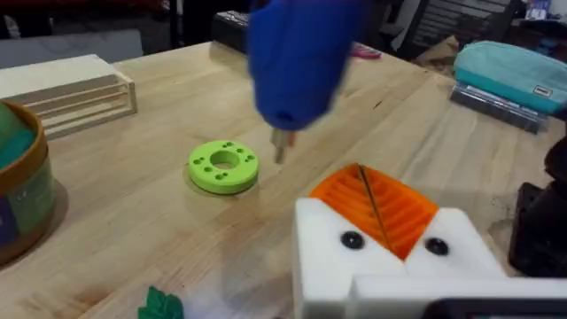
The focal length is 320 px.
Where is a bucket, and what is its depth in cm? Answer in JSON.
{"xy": [19, 181], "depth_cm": 24.8}
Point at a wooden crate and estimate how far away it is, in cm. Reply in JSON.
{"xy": [61, 89], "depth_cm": 42.4}
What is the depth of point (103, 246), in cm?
30.9
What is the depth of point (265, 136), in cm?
50.0
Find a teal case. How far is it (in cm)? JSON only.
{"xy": [508, 66], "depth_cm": 69.6}
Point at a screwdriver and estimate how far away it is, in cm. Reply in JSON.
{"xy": [297, 61], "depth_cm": 11.0}
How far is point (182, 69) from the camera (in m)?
0.635
